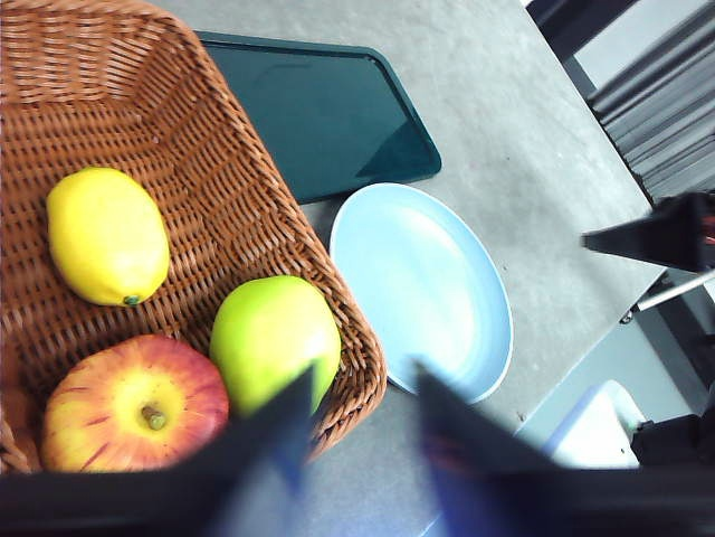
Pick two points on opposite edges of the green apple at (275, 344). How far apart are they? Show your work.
Physical span ≈ 6.9 cm
Edge pixels: (210, 346), (341, 344)
Span in pixels = sqrt((341 - 210)^2 + (346 - 344)^2) = 131 px
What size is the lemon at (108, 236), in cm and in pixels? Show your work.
Physical span ≈ 7.1 cm
Edge pixels: (103, 168), (113, 304)
Span in pixels = sqrt((113 - 103)^2 + (304 - 168)^2) = 136 px
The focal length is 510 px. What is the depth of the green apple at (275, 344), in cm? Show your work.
Distance = focal length * physical span / span in pixels = 510 * 6.9 / 131 = 26.9 cm
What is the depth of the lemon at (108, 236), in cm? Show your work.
Distance = focal length * physical span / span in pixels = 510 * 7.1 / 136 = 26.6 cm
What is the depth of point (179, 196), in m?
0.339
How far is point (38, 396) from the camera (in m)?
0.243
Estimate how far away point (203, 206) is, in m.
0.340
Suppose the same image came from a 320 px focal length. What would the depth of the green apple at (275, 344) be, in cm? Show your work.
Distance = focal length * physical span / span in pixels = 320 * 6.9 / 131 = 16.9 cm
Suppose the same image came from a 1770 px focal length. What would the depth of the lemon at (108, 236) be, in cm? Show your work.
Distance = focal length * physical span / span in pixels = 1770 * 7.1 / 136 = 92.4 cm
